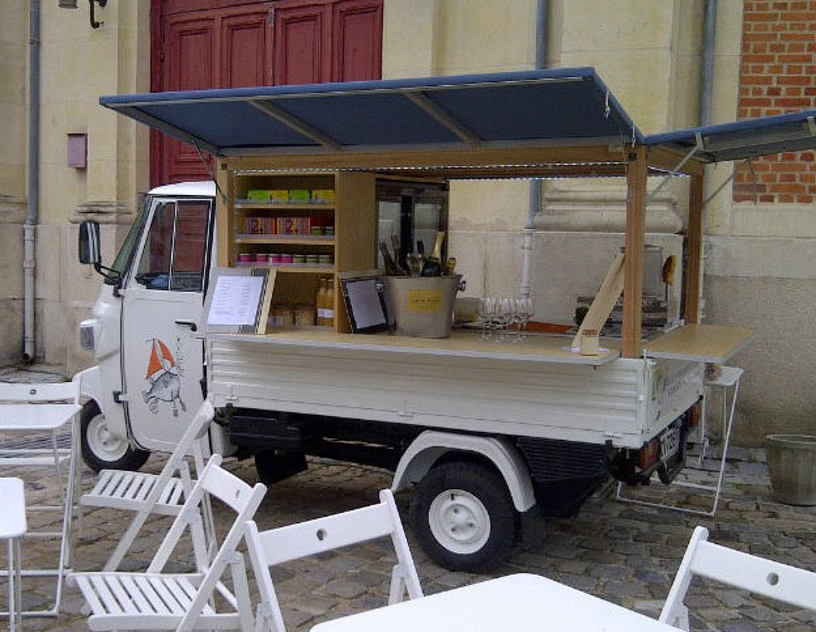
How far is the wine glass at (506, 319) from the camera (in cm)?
571.9
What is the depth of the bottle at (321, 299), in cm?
591.0
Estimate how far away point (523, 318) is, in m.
5.756
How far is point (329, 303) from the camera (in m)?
5.867
